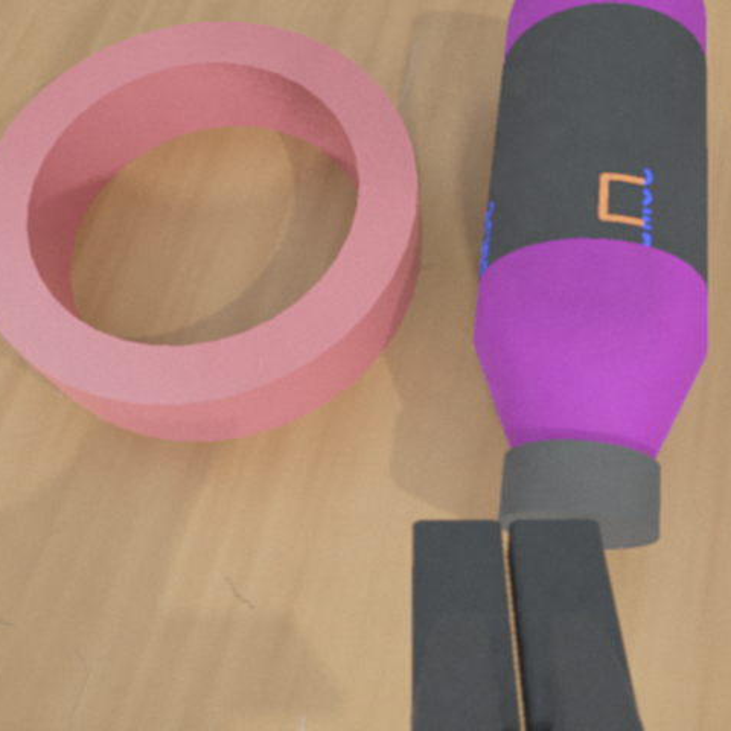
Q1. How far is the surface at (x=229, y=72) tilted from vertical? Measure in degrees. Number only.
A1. 0

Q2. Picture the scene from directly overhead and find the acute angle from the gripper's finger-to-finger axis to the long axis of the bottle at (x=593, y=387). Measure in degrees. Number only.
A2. 83

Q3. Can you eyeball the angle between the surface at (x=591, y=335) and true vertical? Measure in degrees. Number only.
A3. 66

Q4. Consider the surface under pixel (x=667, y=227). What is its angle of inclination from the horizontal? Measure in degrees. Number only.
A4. 30

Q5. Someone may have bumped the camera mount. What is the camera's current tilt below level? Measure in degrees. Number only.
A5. 66

